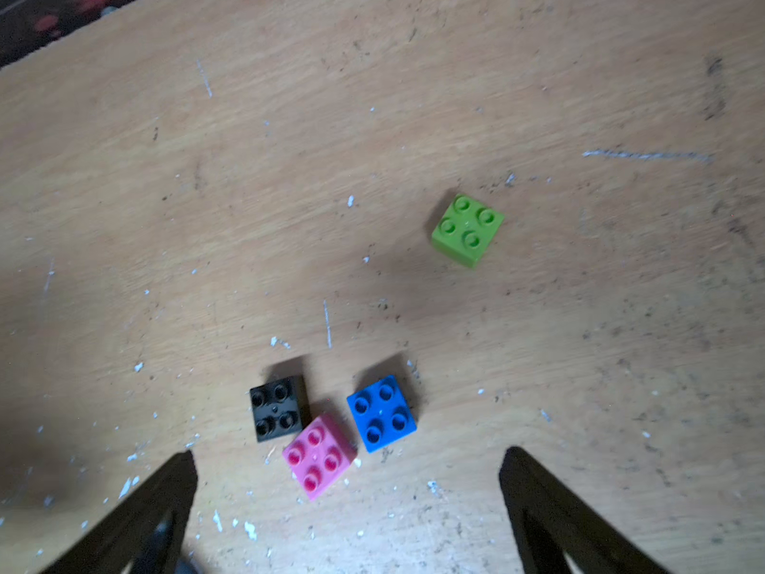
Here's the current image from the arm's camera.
Operator: Could you tell me the side and height adjustment to line the gripper up with the green brick at column 469, row 224? I need it in centimetres. Reply in plain English.
Robot: Translate 7.9 centimeters right and 3.1 centimeters up.
Operator: How much does the wrist need to advance for the fingertips to be even with the blue brick at column 380, row 411? I need it in centimetres. Reply in plain English.
Robot: Something like 7.4 centimeters.
Operator: Please say distance from gripper finger tip until the pink brick at column 320, row 455. I need it in centimetres. Reply in plain English.
Robot: My estimate: 10.5 centimeters.
Operator: Is the blue brick at column 380, row 411 further left than the gripper is?
Robot: No
Operator: How far off is the green brick at column 469, row 224 from whoever took this picture? I need it in centimetres. Reply in plain English.
Robot: Roughly 19.8 centimeters from the viewpoint.
